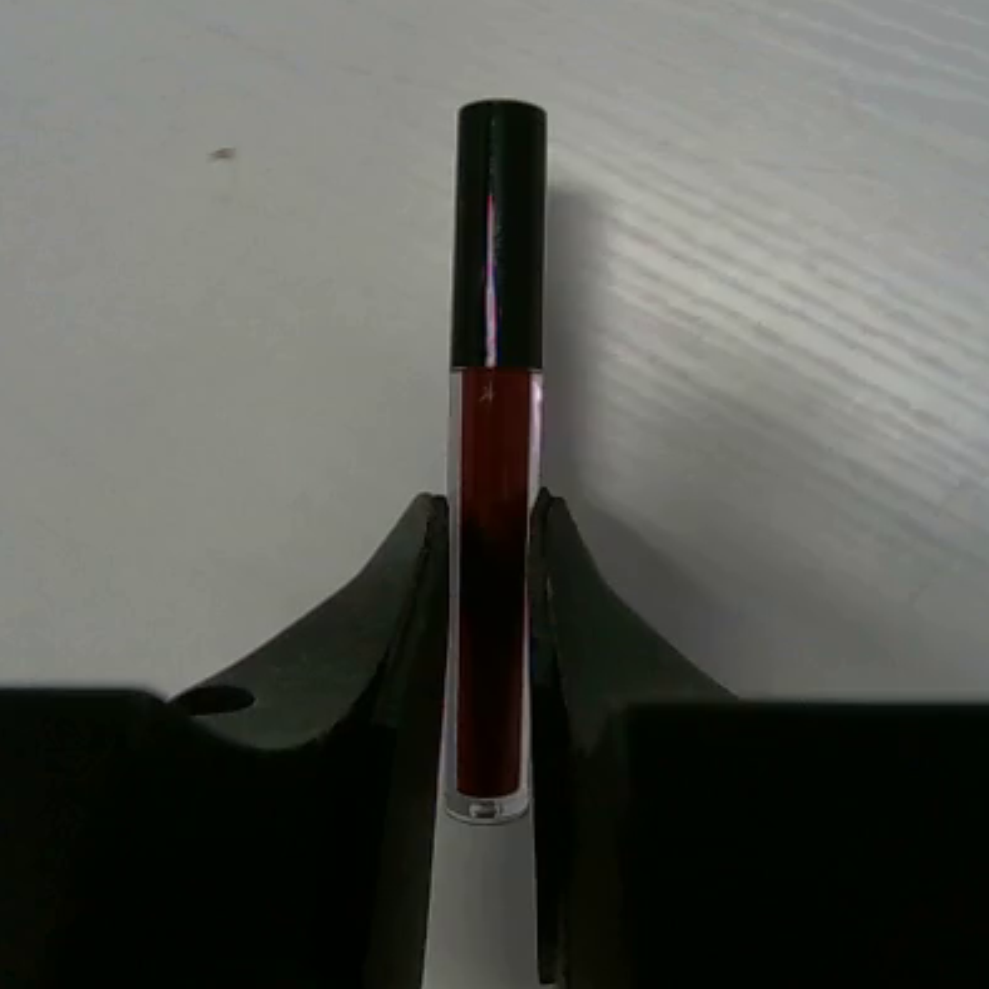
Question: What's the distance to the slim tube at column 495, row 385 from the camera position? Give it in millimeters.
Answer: 138mm.

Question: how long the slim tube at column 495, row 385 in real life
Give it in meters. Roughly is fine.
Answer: 0.10m.

